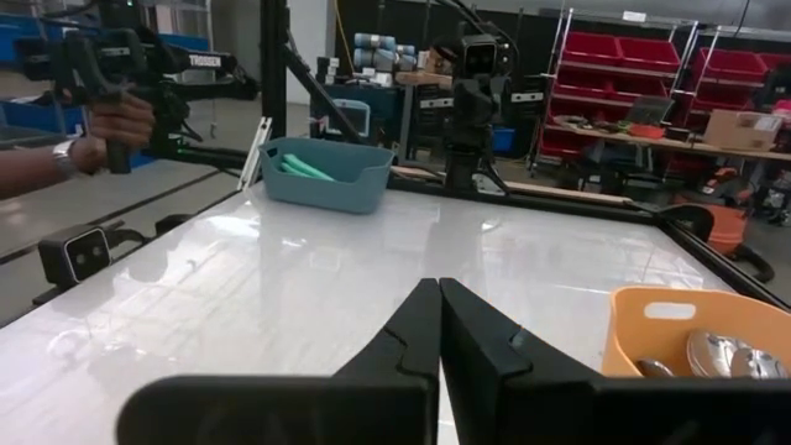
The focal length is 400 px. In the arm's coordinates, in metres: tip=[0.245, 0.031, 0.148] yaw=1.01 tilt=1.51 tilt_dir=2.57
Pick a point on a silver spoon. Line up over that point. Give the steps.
Silver spoon: pixel (712, 347)
Where the gripper would land: below the image
Gap right in the image ≈ 0.250 m
Gap up in the image ≈ 0.150 m
Image right, in the arm's axes = (cos(yaw), sin(yaw)) = (cos(1.01), sin(1.01)) = (0.532, 0.847)
Image up, in the arm's axes = (-sin(yaw), cos(yaw)) = (-0.847, 0.532)
Move = gap right × image right + gap up × image up = 0.250 × (0.532, 0.847) + 0.150 × (-0.847, 0.532) = (0.006, 0.292) m
Target = tip + move = (0.245, 0.031) + (0.006, 0.292) = (0.251, 0.323) m
Length of the move = √(0.006² + 0.292²) = 0.292 m
Lined up to begin with (within 0.02 m)? 0.292 ≥ 0.02, so no
